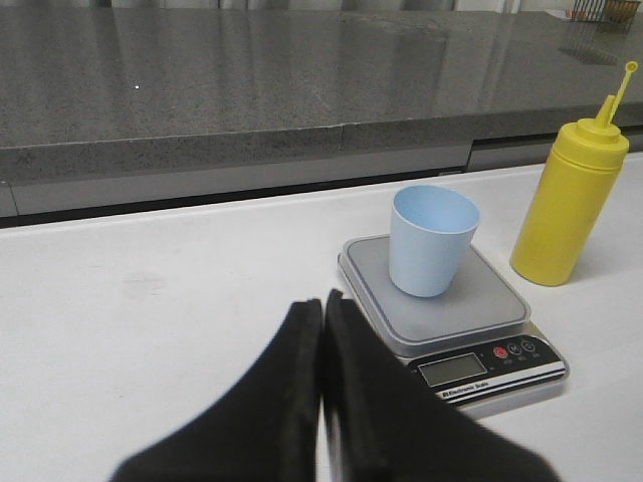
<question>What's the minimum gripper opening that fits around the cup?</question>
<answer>0.06 m</answer>
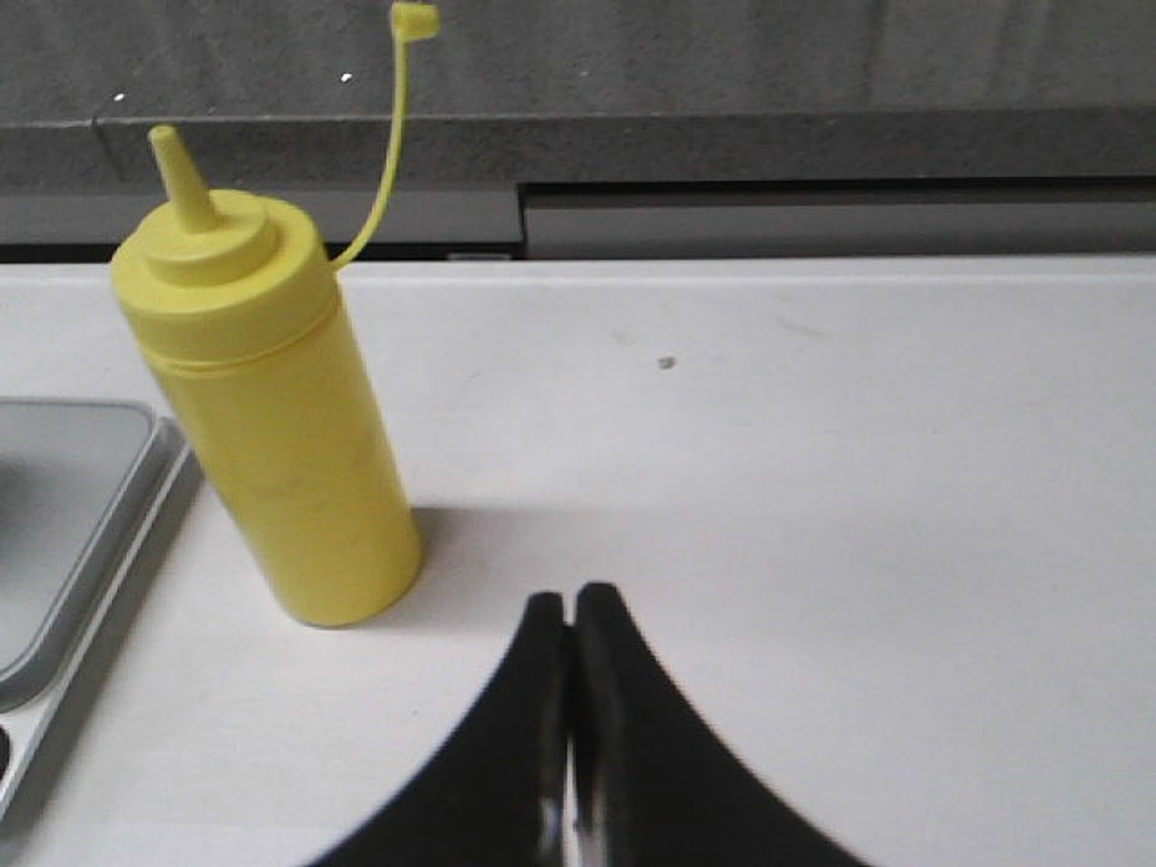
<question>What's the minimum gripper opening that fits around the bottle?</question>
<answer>0.06 m</answer>
